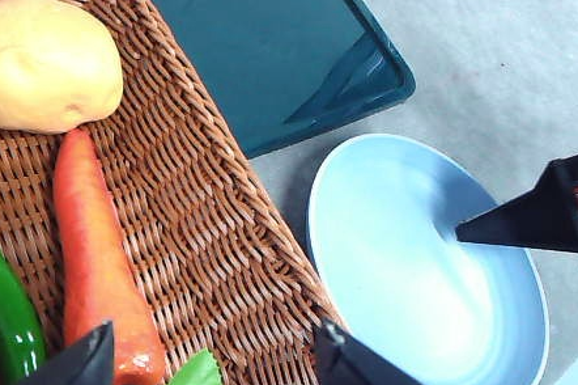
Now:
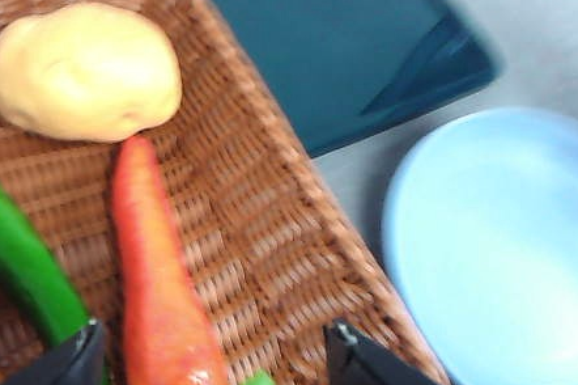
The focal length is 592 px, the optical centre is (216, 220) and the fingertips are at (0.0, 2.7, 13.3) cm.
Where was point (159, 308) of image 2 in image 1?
[102, 295]
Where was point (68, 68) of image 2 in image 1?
[15, 57]
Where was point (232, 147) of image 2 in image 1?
[170, 146]
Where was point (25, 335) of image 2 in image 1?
out of view
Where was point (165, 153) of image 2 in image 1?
[103, 149]
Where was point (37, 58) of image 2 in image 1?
out of view
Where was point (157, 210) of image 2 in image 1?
[100, 201]
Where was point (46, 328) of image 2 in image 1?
out of view
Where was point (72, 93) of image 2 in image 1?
[18, 82]
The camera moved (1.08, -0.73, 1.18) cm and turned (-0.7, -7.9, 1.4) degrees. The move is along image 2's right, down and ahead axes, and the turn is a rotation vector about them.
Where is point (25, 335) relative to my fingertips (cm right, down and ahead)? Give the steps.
Match in image 1: out of view, so can't triangulate
Depth: about 26.7 cm
Right of the camera = (x - centre x) * depth / focal length = (25 - 216) * 26.7 / 592 = -8.6 cm
Down from the camera = (y - centre y) * depth / focal length = (335 - 220) * 26.7 / 592 = 5.2 cm
Offset = (right, down, depth) - fingertips = (-8.6, 5.2, 26.7) - (0.0, 2.7, 13.3) = (-8.6, 2.5, 13.4) cm
Would closing now pinch that exact spot? no
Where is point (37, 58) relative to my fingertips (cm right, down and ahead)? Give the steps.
Match in image 1: out of view, so can't triangulate
Depth: about 27.0 cm
Right of the camera = (x - centre x) * depth / focal length = (37 - 216) * 27.0 / 592 = -8.2 cm
Down from the camera = (y - centre y) * depth / focal length = (58 - 220) * 27.0 / 592 = -7.4 cm
Offset = (right, down, depth) - fingertips = (-8.2, -7.4, 27.0) - (0.0, 2.7, 13.3) = (-8.2, -10.1, 13.7) cm
Would closing now pinch that exact spot? no
